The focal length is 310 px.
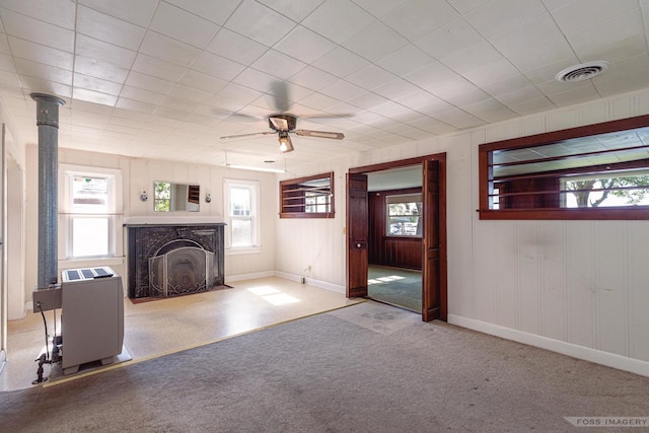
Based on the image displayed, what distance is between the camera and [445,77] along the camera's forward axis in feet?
8.07

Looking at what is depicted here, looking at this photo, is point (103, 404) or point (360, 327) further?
point (360, 327)

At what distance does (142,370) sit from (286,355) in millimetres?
1258

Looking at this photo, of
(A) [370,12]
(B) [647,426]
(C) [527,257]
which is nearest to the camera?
(A) [370,12]

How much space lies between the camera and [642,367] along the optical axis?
2672 millimetres

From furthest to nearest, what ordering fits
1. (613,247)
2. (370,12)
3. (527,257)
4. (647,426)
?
1. (527,257)
2. (613,247)
3. (647,426)
4. (370,12)

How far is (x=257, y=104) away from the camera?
3.02 metres

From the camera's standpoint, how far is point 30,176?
15.0 feet

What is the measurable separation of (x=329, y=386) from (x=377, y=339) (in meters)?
1.14

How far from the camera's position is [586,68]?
2307 millimetres

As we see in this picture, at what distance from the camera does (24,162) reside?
4.43 metres

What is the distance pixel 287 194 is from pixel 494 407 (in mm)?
5669

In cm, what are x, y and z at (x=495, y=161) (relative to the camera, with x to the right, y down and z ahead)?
(278, -89, 505)

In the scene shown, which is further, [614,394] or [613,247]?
[613,247]

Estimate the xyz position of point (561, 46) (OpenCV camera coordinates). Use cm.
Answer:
(153, -110, 201)

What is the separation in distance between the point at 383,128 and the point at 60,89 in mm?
3202

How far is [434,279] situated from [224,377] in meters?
2.77

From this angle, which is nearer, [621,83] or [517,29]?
[517,29]

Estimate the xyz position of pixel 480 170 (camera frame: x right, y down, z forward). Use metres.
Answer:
(1.87, -0.55, 3.72)

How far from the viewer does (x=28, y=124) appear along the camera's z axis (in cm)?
354

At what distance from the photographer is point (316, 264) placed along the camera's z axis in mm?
6133

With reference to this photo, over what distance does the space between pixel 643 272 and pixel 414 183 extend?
206 inches

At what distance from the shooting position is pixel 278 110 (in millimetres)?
3170
